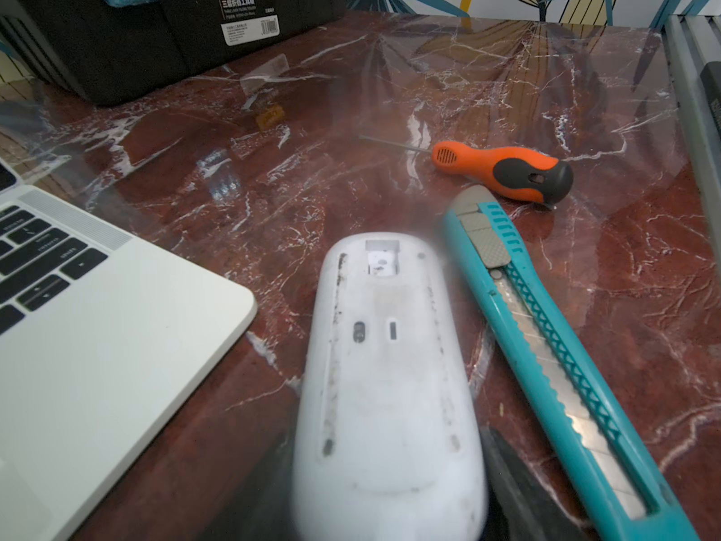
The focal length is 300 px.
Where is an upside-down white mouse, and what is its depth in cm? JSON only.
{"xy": [386, 375], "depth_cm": 9.1}
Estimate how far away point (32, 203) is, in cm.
19.0
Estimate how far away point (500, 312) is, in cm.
12.2
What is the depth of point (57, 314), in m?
0.136
